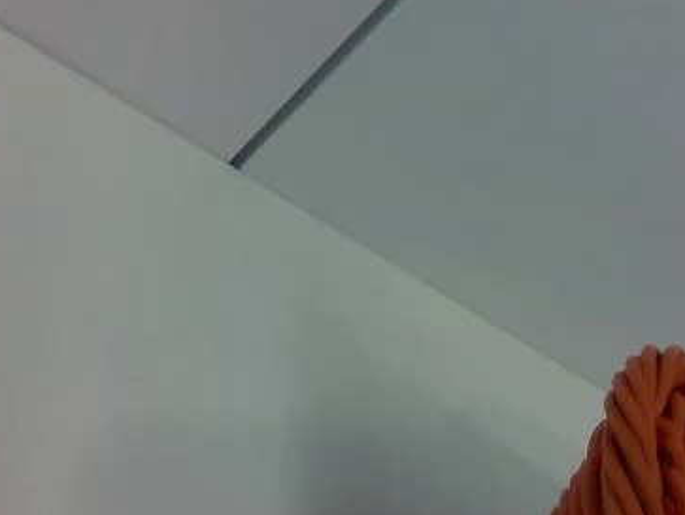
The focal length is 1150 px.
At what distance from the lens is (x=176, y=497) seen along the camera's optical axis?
268 millimetres

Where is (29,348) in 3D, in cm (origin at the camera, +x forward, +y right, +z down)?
(26.7, -7.2, 2.1)

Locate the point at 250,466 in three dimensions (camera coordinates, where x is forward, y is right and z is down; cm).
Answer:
(29.2, -2.4, 5.4)

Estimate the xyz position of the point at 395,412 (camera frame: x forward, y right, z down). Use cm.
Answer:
(35.4, 1.6, 4.8)

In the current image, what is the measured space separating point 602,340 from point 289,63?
0.599 feet

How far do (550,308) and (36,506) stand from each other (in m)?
0.250

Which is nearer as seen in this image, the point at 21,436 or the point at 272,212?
the point at 21,436

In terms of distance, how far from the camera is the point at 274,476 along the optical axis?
29.6cm

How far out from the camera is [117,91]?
1.180ft

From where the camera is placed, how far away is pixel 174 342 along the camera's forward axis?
304 millimetres

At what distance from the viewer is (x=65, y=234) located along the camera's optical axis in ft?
0.991

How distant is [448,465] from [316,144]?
11.2cm

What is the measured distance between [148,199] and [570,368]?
0.675ft

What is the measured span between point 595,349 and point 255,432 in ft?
0.657

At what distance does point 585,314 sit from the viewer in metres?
0.445

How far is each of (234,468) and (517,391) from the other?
160 millimetres

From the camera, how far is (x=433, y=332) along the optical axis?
405mm

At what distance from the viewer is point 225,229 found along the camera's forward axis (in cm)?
35.6

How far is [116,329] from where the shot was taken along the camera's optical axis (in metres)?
0.292

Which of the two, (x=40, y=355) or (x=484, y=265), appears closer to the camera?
(x=40, y=355)

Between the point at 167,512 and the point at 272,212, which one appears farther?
the point at 272,212
